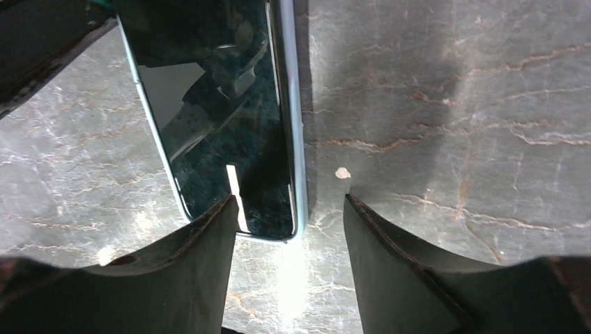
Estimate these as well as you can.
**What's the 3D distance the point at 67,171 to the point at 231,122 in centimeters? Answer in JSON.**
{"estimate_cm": 15.2}

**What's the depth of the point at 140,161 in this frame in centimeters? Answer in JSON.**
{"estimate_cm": 18.4}

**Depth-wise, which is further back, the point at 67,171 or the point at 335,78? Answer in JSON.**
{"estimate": "point at 67,171"}

